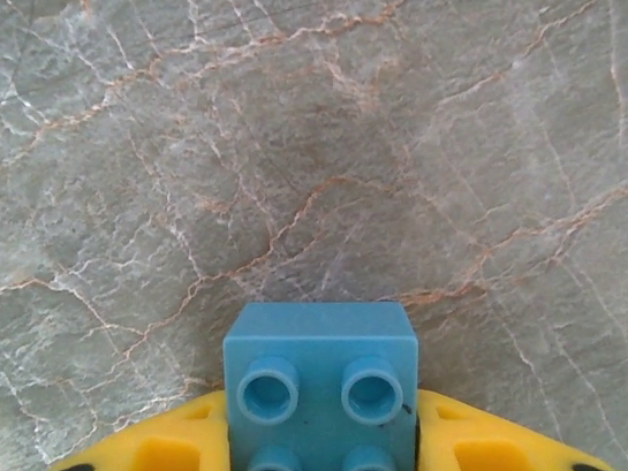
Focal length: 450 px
**Estimate the real-world distance between pixel (178, 333) and the light-blue brick at (320, 364). Give it in cm. Round it. Leave out the unit.**
4

**Q: distance between pixel (365, 164) and pixel (163, 445)? Give it in cm. Round it. Leave out the unit.**
6

**Estimate depth: the light-blue brick at (320, 364). Give it in cm. Round it. Leave out the unit.**
7

**Could you work out the distance between pixel (462, 119) and pixel (341, 218)? Give it in cm. Round it. Leave out the unit.**
3

